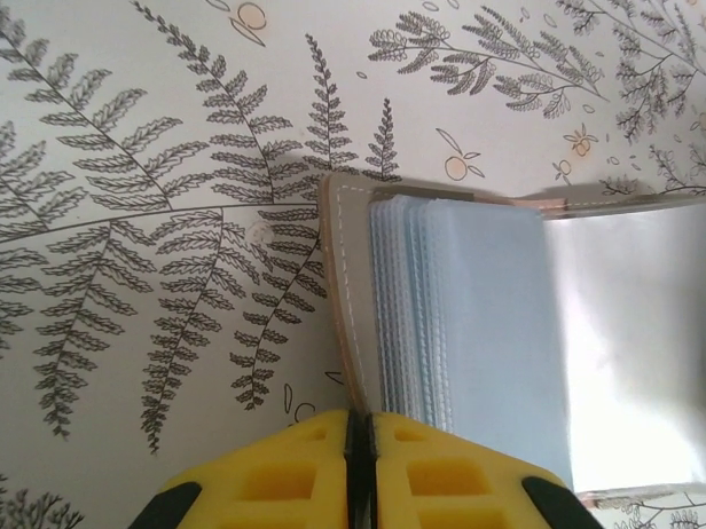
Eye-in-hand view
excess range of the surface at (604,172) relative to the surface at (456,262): 68 mm
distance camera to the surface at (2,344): 87 mm
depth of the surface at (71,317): 92 mm
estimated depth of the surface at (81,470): 90 mm
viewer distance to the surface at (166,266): 102 mm
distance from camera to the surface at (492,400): 111 mm
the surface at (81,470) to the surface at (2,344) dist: 30 mm
